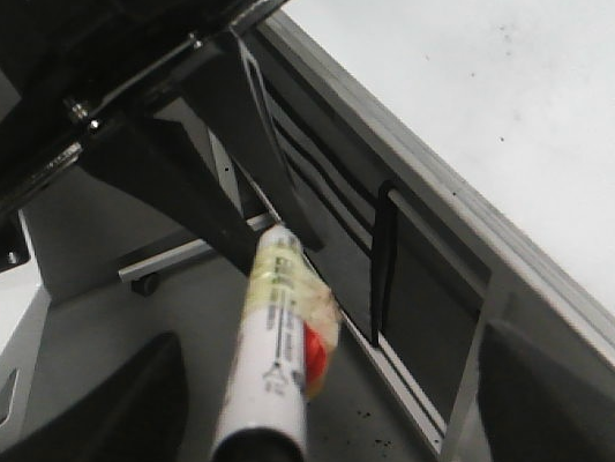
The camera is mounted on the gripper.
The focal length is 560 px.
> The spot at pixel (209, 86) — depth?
6.2 in.
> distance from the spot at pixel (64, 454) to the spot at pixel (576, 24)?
13.5 in.
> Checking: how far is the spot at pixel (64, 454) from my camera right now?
3.0 in.
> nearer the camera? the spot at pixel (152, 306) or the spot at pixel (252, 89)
The spot at pixel (252, 89).
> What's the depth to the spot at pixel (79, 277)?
53.6 in.
